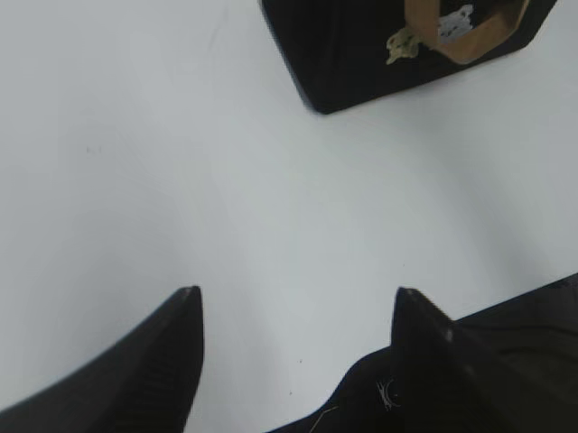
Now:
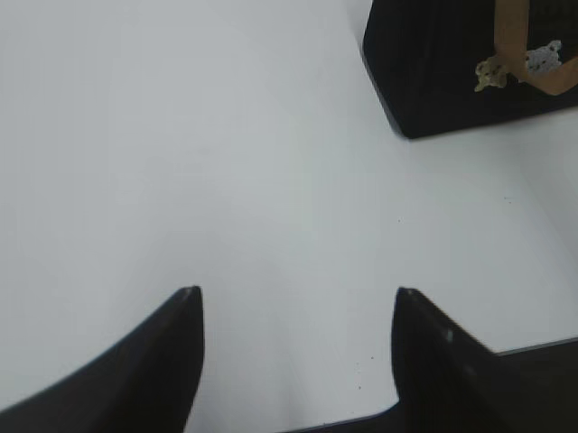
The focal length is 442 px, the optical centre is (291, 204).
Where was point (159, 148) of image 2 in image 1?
[30, 153]
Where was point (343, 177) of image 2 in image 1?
[253, 170]
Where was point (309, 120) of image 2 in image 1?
[208, 99]
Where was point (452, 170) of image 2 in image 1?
[366, 150]
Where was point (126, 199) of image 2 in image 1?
[1, 227]
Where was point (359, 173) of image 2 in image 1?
[271, 163]
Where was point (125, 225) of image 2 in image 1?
[7, 261]
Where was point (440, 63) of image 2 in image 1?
[348, 40]
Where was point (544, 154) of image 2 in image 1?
[455, 121]
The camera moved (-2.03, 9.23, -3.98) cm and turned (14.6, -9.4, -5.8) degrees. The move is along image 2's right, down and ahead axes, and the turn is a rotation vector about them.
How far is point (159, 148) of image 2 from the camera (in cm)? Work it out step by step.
Match in image 1: (30, 153)
Lens distortion: small
Corrected for the turn = (30, 153) rotated by (-14.6, 9.4, 5.8) degrees = (121, 245)
Parallax in y = 245 - 148 = 97 px
Pixels from centre = 245 - 204 = 41 px
Depth = (focal length · move down - pixels from centre · move ahead) / parallax = (442 · 9.23 - 41 · (-3.98)) / 97 = (4079.66 - (-163.18)) / 97 = 4242.84 / 97 = 43.7 cm
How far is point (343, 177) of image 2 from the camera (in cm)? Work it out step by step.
Match in image 1: (253, 170)
Lens distortion: small
Corrected for the turn = (253, 170) rotated by (-14.6, 9.4, 5.8) degrees = (324, 284)
Parallax in y = 284 - 177 = 107 px
Pixels from centre = 284 - 204 = 80 px
Depth = (focal length · move down - pixels from centre · move ahead) / parallax = (442 · 9.23 - 80 · (-3.98)) / 107 = (4079.66 - (-318.4)) / 107 = 4398.06 / 107 = 41.1 cm
